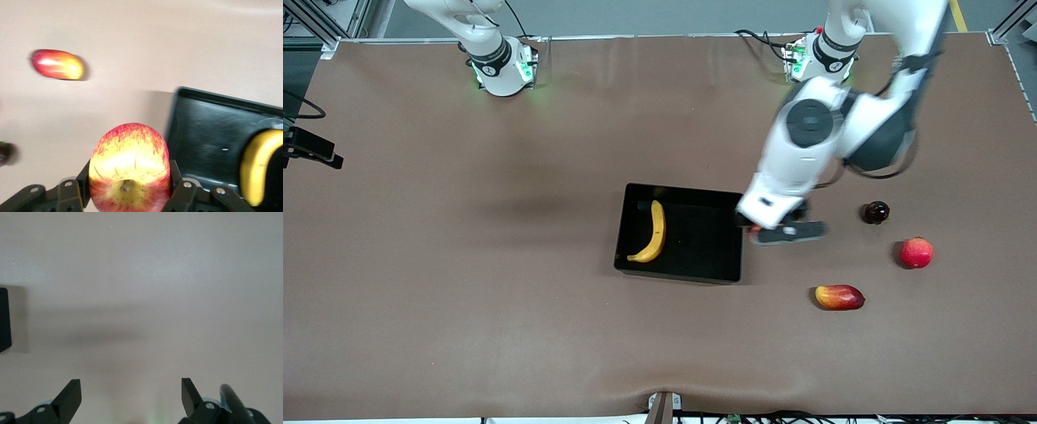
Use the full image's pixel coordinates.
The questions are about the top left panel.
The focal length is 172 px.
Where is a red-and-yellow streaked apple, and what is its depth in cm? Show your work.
Pixel: (129, 163)
Edge pixels: (88, 167), (169, 167)
Size in pixels = 169 - 88 = 81 px
Physical size ~ 6.1 cm
Depth = focal length * physical size / size in pixels = 172 * 6.1 / 81 = 13.0 cm
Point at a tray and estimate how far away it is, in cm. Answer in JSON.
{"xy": [208, 132], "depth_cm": 40.8}
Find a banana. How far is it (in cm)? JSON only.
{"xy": [261, 170], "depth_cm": 36.8}
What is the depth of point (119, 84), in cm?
41.5
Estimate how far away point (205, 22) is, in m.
0.391
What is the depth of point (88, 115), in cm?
42.5
